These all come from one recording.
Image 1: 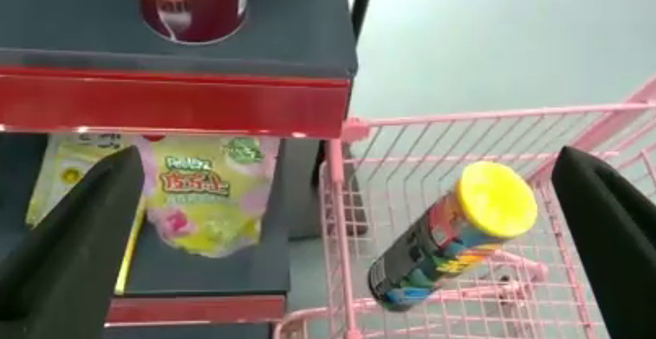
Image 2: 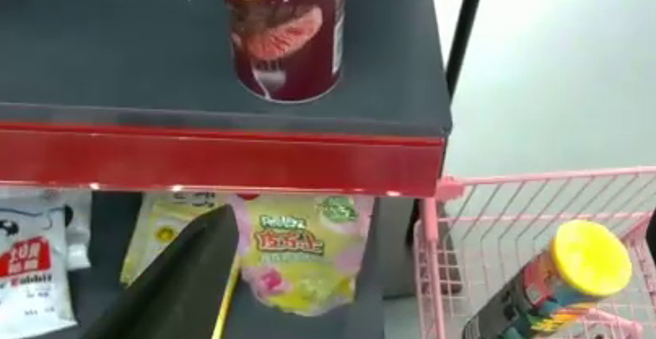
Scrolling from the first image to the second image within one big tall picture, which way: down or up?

up

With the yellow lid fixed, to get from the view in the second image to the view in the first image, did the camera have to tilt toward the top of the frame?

no

